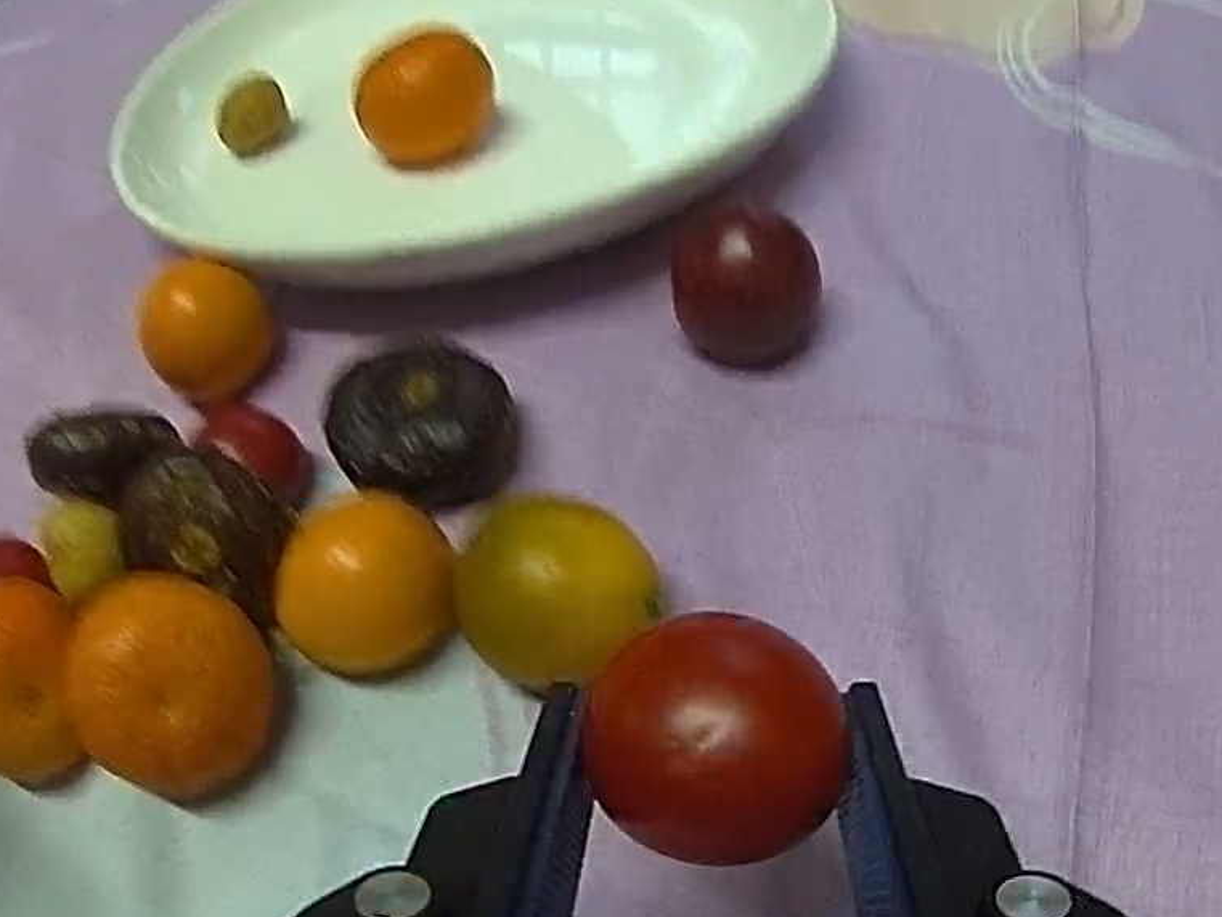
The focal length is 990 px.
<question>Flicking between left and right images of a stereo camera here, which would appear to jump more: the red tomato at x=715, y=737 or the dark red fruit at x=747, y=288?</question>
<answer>the red tomato</answer>
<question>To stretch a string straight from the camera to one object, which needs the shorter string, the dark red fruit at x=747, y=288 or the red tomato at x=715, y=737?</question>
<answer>the red tomato</answer>
